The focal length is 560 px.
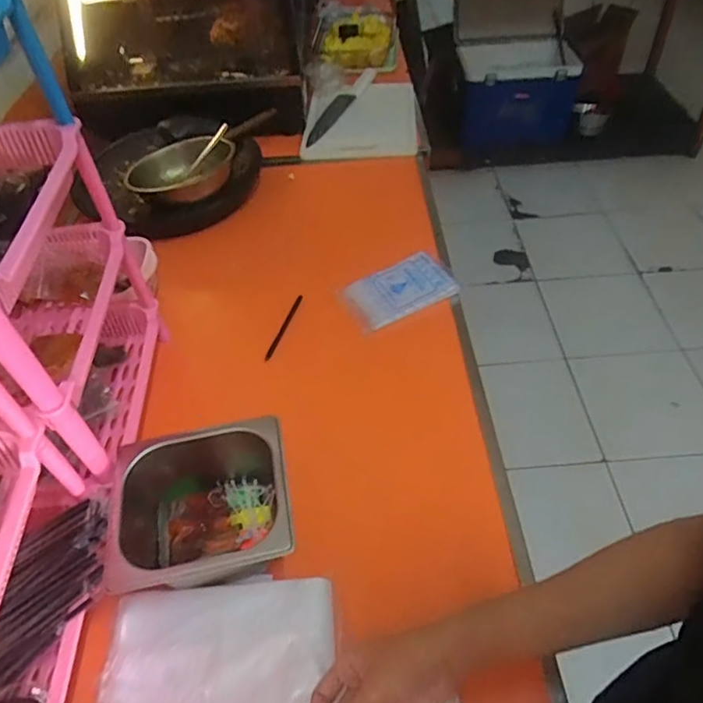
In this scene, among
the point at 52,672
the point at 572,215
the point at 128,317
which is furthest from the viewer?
the point at 572,215

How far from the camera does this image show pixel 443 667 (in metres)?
0.41

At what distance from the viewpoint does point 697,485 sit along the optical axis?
5.331 feet

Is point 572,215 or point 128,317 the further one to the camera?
point 572,215

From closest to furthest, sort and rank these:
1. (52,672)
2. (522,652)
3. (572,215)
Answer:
(522,652) → (52,672) → (572,215)

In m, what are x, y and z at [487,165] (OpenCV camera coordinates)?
(0.664, -0.904, 2.711)

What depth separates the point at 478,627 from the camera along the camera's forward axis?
1.342ft

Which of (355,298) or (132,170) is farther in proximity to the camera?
(132,170)

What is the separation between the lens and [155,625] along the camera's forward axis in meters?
0.56

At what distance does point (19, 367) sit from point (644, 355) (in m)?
1.88

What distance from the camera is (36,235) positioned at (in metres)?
0.51

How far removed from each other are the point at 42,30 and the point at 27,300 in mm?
787

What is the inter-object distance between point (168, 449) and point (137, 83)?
99.0 cm

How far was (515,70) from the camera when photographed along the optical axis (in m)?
2.47

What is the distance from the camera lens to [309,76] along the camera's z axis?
54.25 inches

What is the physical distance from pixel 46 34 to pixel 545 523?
5.594ft

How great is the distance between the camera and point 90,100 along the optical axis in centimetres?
126.4

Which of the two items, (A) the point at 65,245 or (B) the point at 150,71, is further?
(B) the point at 150,71

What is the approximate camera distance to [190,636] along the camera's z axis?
1.824ft

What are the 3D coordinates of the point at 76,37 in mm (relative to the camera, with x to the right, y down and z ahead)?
(-556, -639, 1165)

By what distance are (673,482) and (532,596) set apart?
1487mm

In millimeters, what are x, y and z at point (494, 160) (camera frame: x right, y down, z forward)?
(677, -903, 2630)

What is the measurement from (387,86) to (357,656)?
132.3 cm
